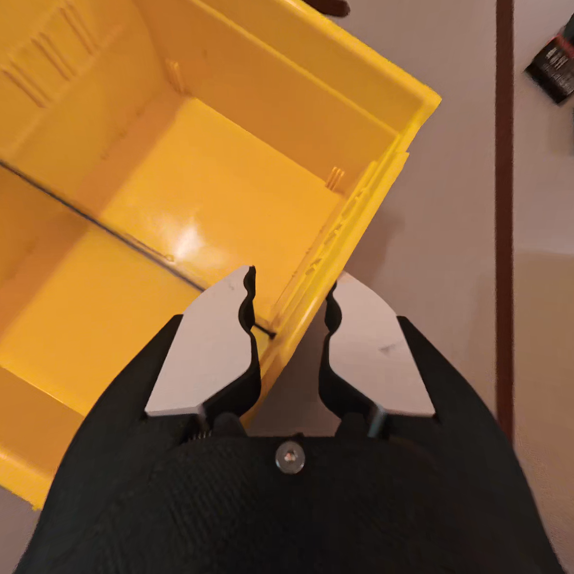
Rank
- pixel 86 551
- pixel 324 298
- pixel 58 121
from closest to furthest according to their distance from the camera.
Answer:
pixel 86 551 < pixel 324 298 < pixel 58 121

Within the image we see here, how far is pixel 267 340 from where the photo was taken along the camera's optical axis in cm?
19.1

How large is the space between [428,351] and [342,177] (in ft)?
0.535

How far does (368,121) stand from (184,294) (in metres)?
0.179

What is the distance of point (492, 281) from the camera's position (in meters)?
0.227

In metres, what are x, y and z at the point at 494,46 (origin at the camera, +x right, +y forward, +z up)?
(0.209, 0.245, 0.243)

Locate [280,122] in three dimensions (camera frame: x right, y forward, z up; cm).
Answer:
(-0.5, 18.8, 12.6)

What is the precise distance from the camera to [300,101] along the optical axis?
16.4 centimetres

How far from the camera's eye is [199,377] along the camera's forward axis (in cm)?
7.1

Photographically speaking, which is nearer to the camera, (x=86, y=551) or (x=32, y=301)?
(x=86, y=551)

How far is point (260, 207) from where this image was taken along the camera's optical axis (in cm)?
21.2

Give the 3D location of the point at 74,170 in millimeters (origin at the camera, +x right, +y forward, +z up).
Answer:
(-165, 193, 91)

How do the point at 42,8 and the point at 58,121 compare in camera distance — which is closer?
the point at 42,8

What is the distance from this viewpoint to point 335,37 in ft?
0.406

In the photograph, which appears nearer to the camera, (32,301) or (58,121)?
(58,121)

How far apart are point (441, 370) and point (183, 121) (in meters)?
0.257

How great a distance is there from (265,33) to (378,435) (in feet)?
0.659

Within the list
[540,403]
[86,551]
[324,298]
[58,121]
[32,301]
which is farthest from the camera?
[540,403]

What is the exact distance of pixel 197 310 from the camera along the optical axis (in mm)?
95

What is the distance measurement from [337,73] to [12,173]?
21.0 cm

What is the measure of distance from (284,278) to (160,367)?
14.3 centimetres

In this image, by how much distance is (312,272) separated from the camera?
0.456ft

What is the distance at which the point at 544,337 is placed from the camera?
22.7 centimetres
